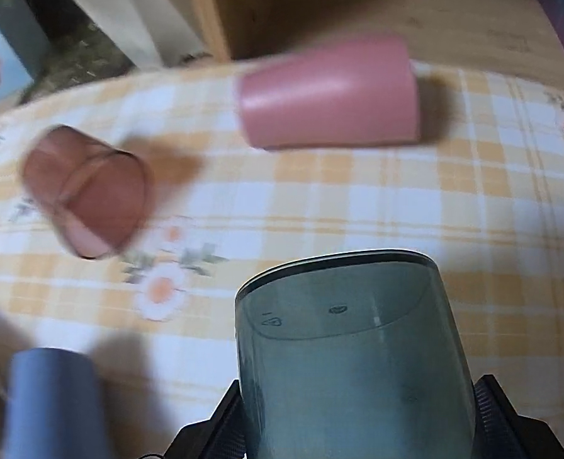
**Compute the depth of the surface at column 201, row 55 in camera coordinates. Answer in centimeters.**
37.6 centimetres

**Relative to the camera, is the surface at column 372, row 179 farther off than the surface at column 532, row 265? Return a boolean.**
true

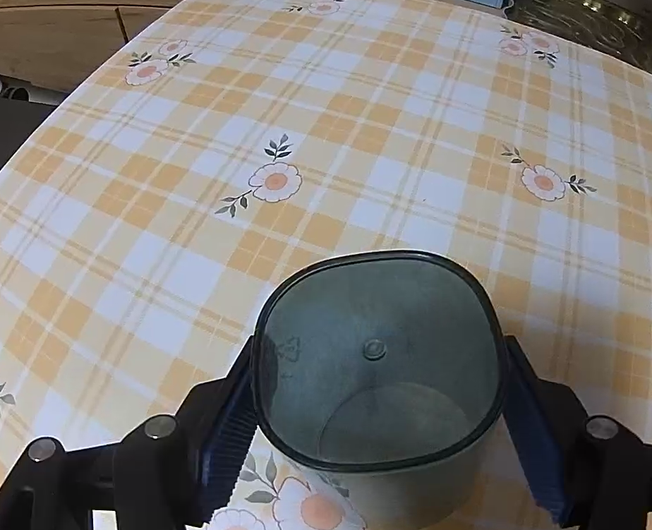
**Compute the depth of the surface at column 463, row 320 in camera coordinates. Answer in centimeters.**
10.7 centimetres

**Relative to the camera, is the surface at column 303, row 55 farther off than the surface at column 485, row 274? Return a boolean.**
true

